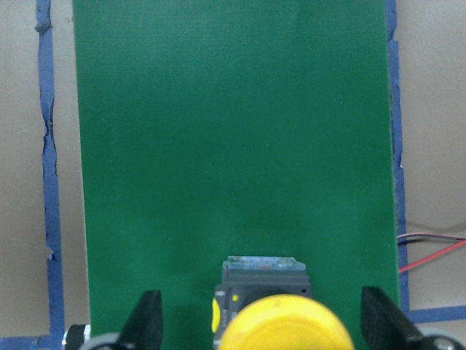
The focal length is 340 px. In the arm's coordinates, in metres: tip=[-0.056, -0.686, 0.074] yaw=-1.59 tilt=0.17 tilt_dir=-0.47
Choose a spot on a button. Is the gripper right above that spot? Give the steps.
Button: at (285, 321)
Spot straight below the gripper: (259, 298)
Error right in the image: about 0.004 m
Error up in the image: about 0.003 m
Image right, in the arm's axes = (cos(yaw), sin(yaw)) = (cos(-1.59), sin(-1.59)) = (-0.019, -1.000)
Image up, in the arm's axes = (-sin(yaw), cos(yaw)) = (1.000, -0.019)
Move = error right * image right + error up * image up = 0.004 * (-0.019, -1.000) + 0.003 * (1.000, -0.019) = (0.003, -0.004) m
Target = tip + move = (-0.056, -0.686) + (0.003, -0.004) = (-0.053, -0.690) m
Length of the move = sqrt(0.003^2 + (-0.004)^2) = 0.005 m
Lined up (within 0.02 m)? 0.005 < 0.02, so yes
